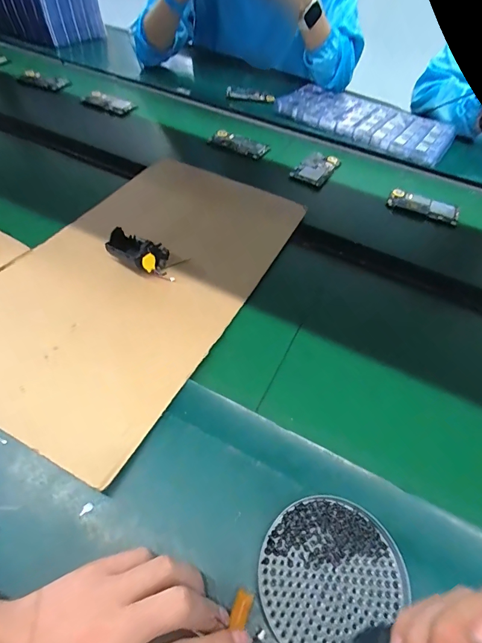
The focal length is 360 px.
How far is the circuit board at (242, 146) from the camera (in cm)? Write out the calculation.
Opposite edges: (212, 135), (265, 154)
True size ~ 11.7 cm
Size in the image = sqrt((265 - 212)**2 + (154 - 135)**2) = 56 px
Depth = focal length * true size / size in the image = 360 * 11.7 / 56 = 75.2 cm
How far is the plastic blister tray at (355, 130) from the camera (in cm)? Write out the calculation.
Opposite edges: (279, 98), (447, 151)
True size ~ 42.3 cm
Size in the image = sqrt((447 - 279)**2 + (151 - 98)**2) = 176 px
Depth = focal length * true size / size in the image = 360 * 42.3 / 176 = 86.5 cm
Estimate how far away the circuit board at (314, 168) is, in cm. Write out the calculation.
Opposite edges: (289, 177), (340, 161)
True size ~ 10.5 cm
Size in the image = sqrt((340 - 289)**2 + (177 - 161)**2) = 53 px
Depth = focal length * true size / size in the image = 360 * 10.5 / 53 = 71.3 cm
